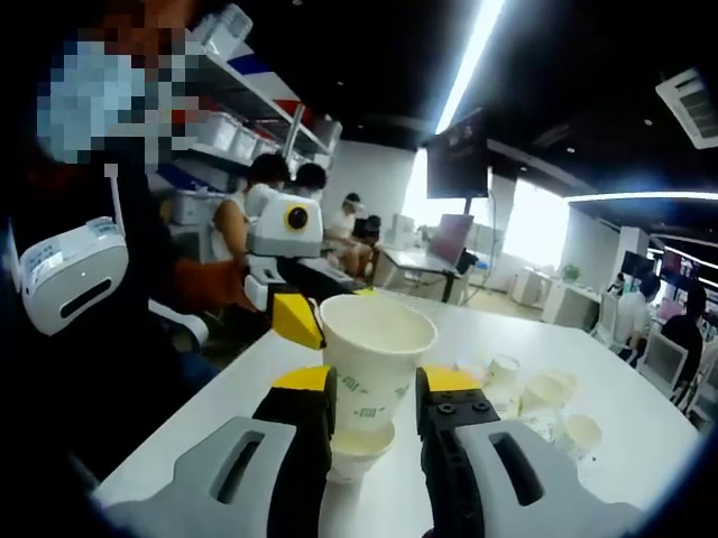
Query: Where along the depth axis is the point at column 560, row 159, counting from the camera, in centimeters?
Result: 296.4 centimeters
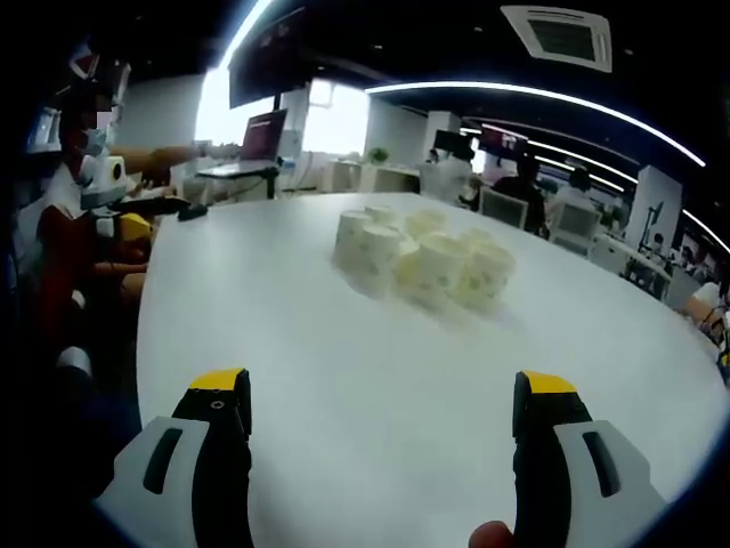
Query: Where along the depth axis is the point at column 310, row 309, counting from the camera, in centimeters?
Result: 27.8 centimeters
